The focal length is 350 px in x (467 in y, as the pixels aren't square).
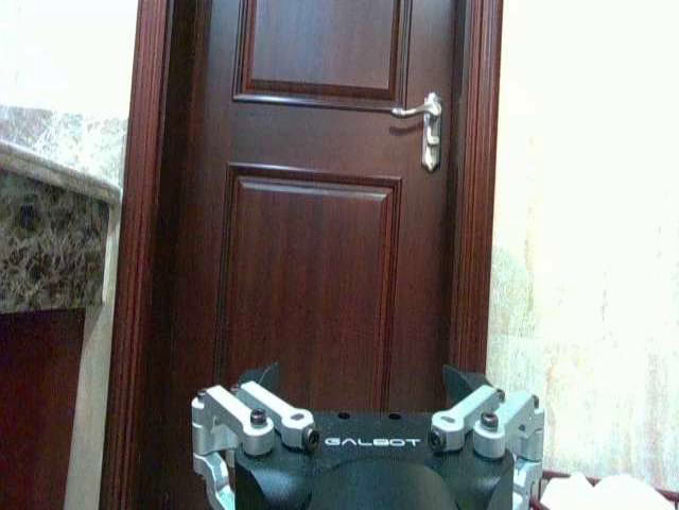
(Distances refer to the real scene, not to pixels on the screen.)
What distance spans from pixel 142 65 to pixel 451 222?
744 millimetres

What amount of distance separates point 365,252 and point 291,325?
22.5cm

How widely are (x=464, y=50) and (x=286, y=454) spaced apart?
32.66 inches

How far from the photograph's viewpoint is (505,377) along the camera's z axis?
0.72m

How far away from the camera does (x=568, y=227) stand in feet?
2.40

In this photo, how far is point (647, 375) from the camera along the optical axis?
71.4cm

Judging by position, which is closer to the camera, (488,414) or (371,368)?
(488,414)

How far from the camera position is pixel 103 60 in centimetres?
78.4

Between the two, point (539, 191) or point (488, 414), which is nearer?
point (488, 414)

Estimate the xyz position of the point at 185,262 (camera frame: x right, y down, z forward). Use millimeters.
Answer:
(-398, 4, 850)

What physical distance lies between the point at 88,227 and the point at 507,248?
0.87 meters

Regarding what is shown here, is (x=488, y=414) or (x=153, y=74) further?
(x=153, y=74)

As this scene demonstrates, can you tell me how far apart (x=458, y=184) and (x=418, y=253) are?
153 mm

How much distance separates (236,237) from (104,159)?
0.31 m

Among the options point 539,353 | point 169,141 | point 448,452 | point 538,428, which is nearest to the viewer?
point 448,452

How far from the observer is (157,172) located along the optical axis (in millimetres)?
761

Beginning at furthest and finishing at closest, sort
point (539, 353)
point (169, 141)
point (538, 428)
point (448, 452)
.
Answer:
point (169, 141), point (539, 353), point (538, 428), point (448, 452)

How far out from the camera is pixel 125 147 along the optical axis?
76.0 cm

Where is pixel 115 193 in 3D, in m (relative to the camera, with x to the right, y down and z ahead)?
(-0.494, -0.107, 0.731)

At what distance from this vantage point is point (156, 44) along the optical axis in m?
0.76

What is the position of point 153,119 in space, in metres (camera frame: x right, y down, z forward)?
(-0.426, -0.233, 0.755)

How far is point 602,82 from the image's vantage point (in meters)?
0.74

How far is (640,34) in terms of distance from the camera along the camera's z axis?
2.451 ft
